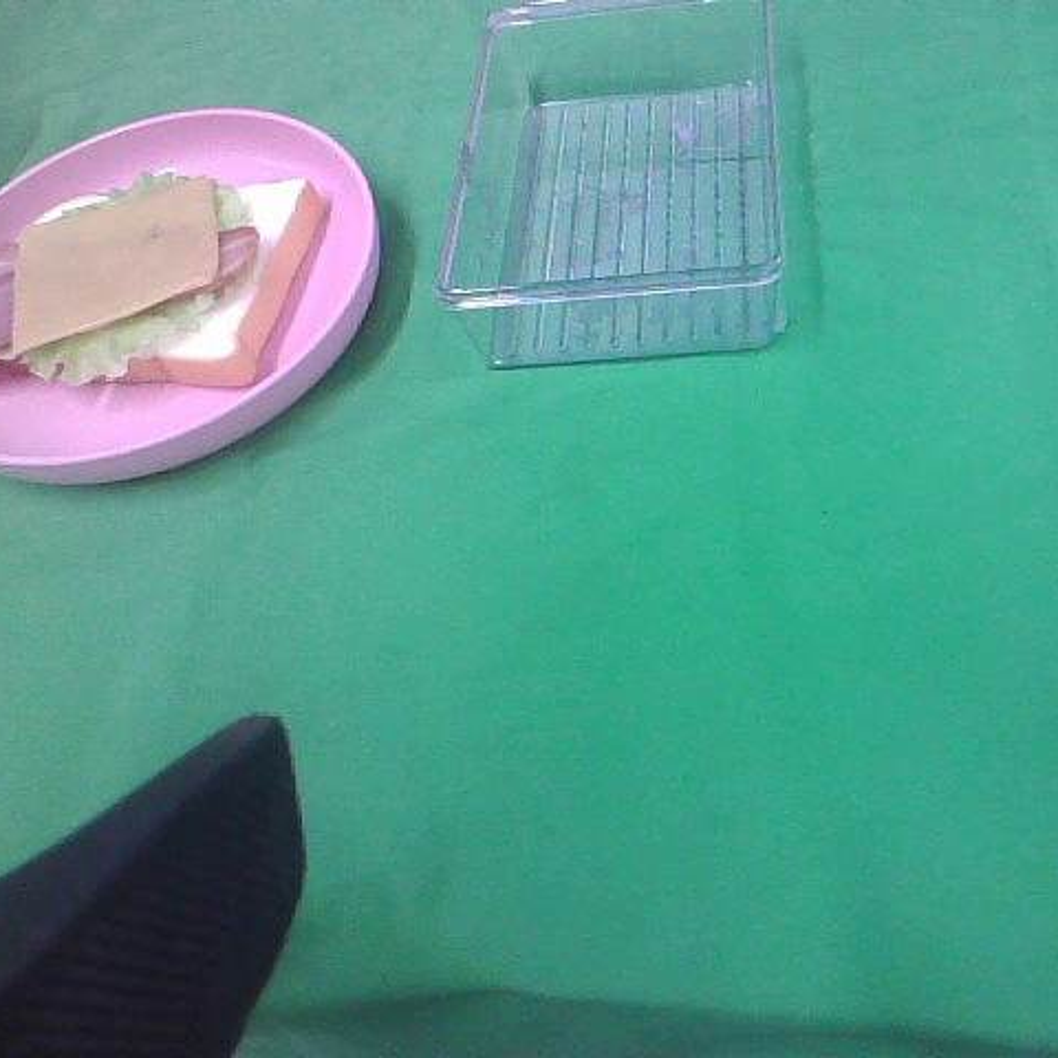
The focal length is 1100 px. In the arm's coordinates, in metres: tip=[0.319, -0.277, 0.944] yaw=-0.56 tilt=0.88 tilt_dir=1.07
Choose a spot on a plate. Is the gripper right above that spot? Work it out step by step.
Plate: at (45, 430)
Where the gripper would land: (711, 981)
Gap right in the image ≈ -0.263 m
Gap up in the image ≈ 0.209 m
Image right, in the arm's axes = (cos(yaw), sin(yaw)) = (cos(-0.56), sin(-0.56)) = (0.847, -0.531)
Image up, in the arm's axes = (-sin(yaw), cos(yaw)) = (0.531, 0.847)
Move = gap right · image right + gap up · image up = -0.263 · (0.847, -0.531) + 0.209 · (0.531, 0.847) = (-0.112, 0.317) m
Target = tip + move = (0.319, -0.277) + (-0.112, 0.317) = (0.207, 0.040) m
Distance to move = √((-0.112)² + 0.317²) = 0.336 m
Lined up (within 0.02 m)? 0.336 ≥ 0.02, so no
